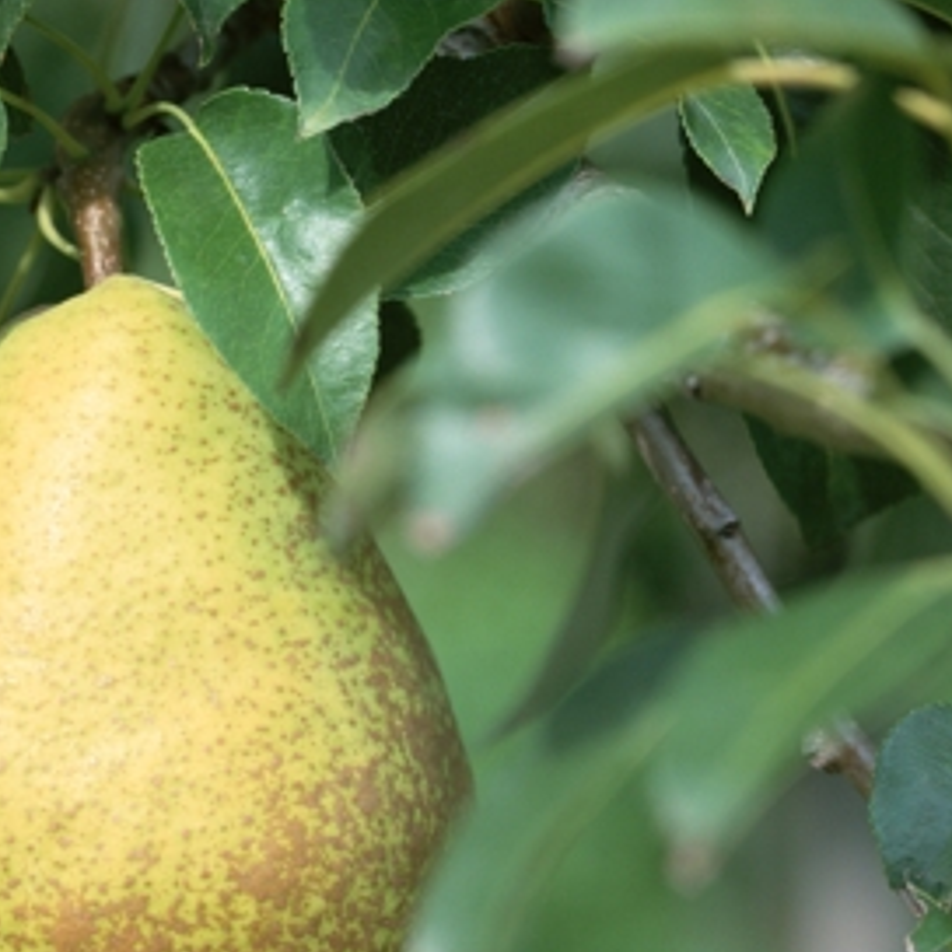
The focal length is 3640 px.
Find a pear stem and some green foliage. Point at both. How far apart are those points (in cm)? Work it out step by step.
Pear stem: pixel (96, 190), depth ≈ 42.8 cm
Green foliage: pixel (264, 253), depth ≈ 38.9 cm
Gap in the image plane ≈ 2.3 cm
Depth gap = 42.8 − 38.9 = 3.9 cm
Straight-line distance = √(gap in the image plane² + depth gap²) = √(2.3² + 3.9²) = 4.5 cm
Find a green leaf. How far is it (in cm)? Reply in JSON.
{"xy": [491, 176], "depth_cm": 31.1}
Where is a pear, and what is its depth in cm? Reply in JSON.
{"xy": [103, 810], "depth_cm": 38.1}
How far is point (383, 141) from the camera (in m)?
0.405
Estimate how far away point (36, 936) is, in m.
0.382
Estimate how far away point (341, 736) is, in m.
0.394
